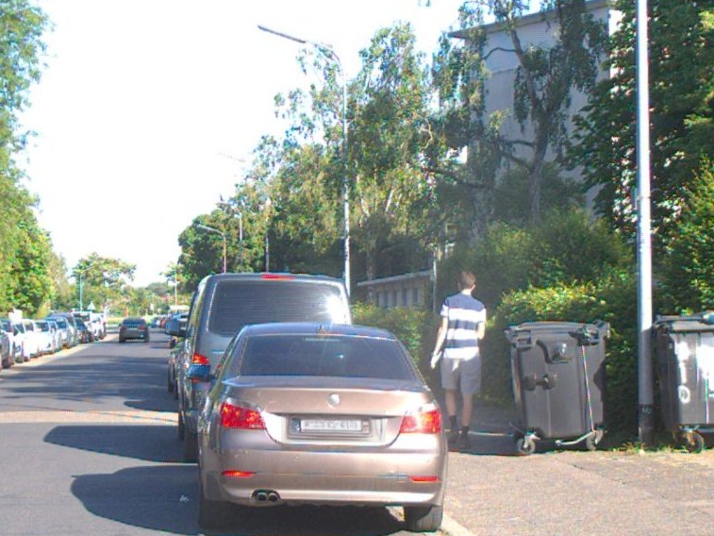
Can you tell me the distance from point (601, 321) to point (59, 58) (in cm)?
5935

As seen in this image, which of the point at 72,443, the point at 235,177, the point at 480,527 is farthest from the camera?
the point at 235,177

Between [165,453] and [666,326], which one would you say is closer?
[666,326]

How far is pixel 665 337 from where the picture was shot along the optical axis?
15.8 metres

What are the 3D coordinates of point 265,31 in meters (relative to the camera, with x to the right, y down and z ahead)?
(-2.51, -6.15, 41.79)

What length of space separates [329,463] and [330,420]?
15.4 inches

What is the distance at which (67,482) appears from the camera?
1395 centimetres

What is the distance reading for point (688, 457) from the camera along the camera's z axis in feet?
49.8

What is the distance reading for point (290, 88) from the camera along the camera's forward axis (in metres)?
76.9

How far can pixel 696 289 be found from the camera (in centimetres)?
1661

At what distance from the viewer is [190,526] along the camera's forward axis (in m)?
11.0

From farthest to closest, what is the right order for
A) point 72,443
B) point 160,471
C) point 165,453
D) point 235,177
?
point 235,177, point 72,443, point 165,453, point 160,471

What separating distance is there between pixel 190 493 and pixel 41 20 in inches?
2572

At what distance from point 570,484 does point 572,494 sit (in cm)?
78

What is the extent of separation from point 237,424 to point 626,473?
192 inches

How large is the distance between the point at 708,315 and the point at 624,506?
4029 millimetres

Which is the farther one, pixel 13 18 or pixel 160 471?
pixel 13 18

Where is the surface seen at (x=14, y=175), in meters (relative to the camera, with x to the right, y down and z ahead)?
(-16.57, -4.28, 72.86)

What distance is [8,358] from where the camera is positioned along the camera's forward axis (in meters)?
46.6

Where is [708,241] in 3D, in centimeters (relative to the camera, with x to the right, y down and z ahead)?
(376, -27, 1663)

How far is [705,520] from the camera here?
11.0 m

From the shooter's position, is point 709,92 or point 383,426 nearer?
point 383,426

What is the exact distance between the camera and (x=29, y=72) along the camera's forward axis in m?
74.7
